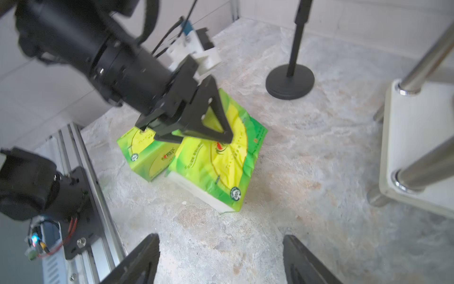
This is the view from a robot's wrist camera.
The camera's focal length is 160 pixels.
Please estimate how far the green pack seen at <221, 169> lies ahead of the gripper tips along its pointing axis. No need to be exact. Reply in plain English.
The approach depth from the fingertips to the green pack seen at <221, 169> is about 106 mm.
Is the robot's tool lined up with the green pack seen at <221, 169>, allowing 10 mm of error? True or false?
False
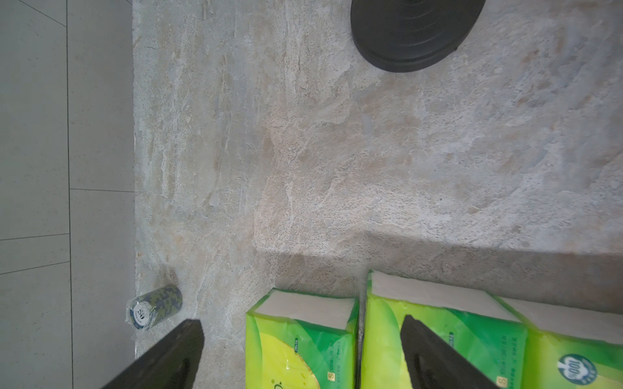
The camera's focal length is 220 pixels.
Please estimate how far the end green pack seen at <303, 343> lies ahead of the gripper tips along its pointing axis. No need to be exact. Reply in plain English.
The approach depth from the fingertips to the end green pack seen at <303, 343> is about 45 mm.
